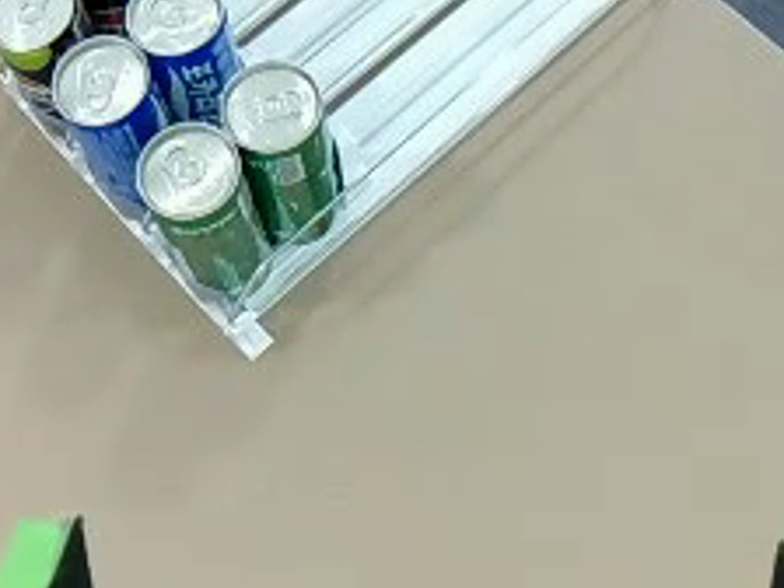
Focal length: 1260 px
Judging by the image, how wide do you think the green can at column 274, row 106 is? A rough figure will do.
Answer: 45 mm.
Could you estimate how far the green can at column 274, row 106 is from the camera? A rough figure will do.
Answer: 619 mm.
